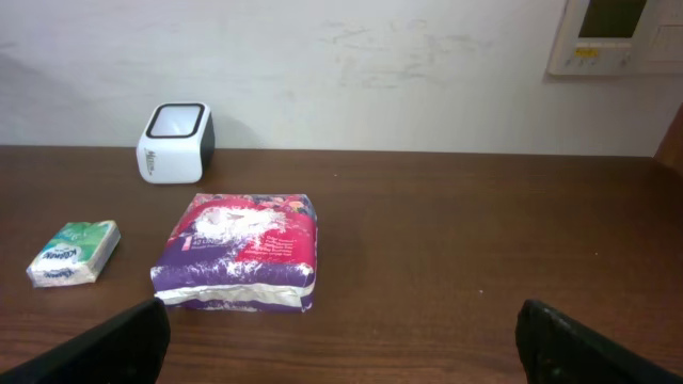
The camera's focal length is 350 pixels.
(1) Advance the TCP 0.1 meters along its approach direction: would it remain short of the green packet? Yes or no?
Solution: Yes
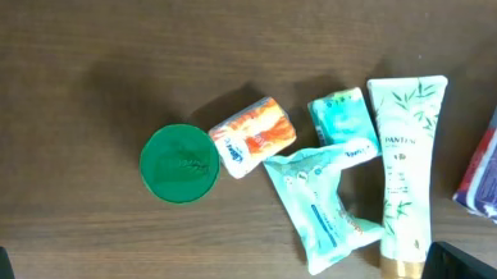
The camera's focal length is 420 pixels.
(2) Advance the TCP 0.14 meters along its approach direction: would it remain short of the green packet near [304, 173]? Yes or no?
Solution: Yes
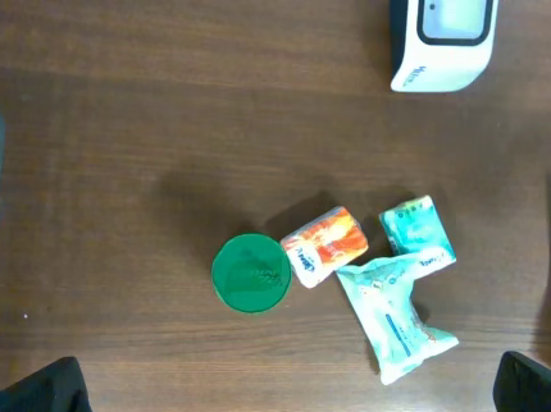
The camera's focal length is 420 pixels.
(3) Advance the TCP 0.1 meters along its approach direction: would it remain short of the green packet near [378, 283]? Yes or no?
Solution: Yes
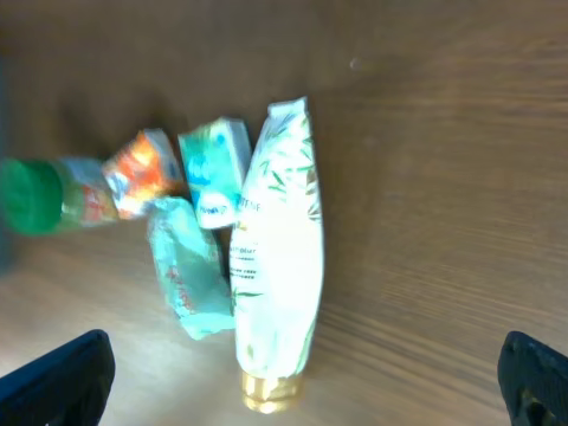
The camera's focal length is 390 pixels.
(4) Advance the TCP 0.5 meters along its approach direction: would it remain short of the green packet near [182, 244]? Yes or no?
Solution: No
